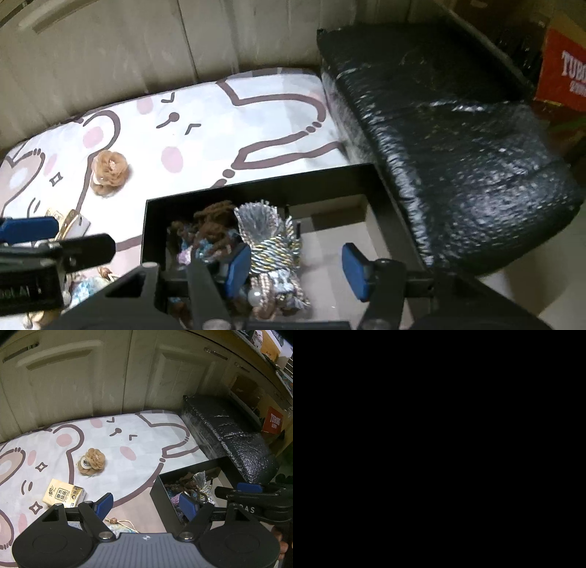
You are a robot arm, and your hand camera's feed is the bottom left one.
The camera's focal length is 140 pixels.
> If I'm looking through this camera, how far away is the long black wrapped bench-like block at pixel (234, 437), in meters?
0.311
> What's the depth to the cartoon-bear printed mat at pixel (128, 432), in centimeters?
35.6
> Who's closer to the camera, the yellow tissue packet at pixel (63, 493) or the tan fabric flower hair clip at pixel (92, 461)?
yellow tissue packet
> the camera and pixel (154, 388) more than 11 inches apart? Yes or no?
Yes.
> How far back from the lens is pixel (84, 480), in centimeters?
25.9
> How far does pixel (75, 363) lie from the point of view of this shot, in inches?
8.8
